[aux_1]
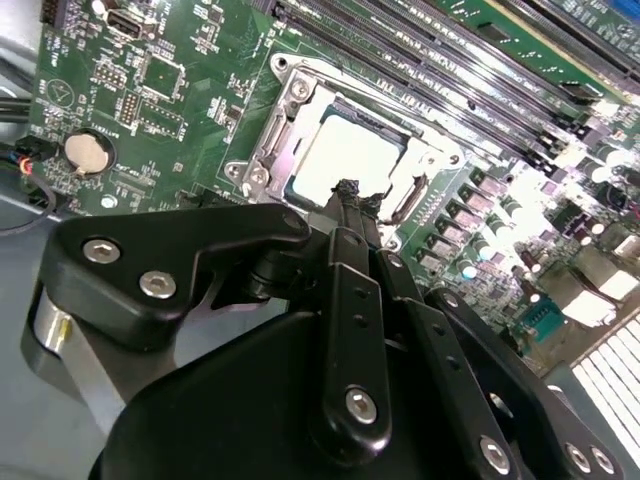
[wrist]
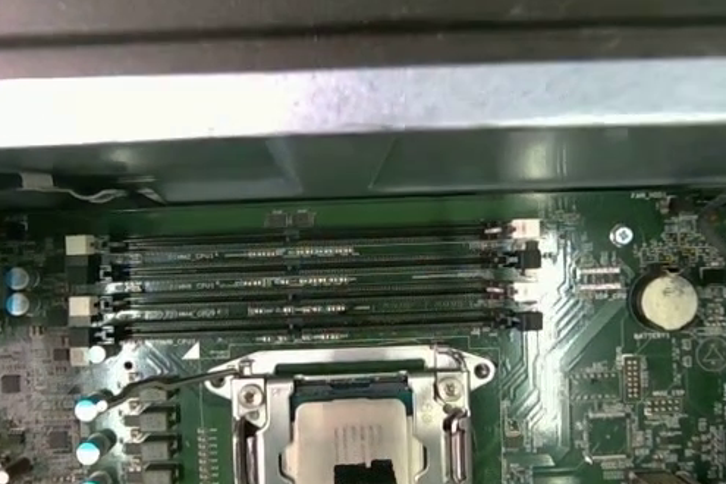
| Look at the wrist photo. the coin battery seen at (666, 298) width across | 2.3cm |
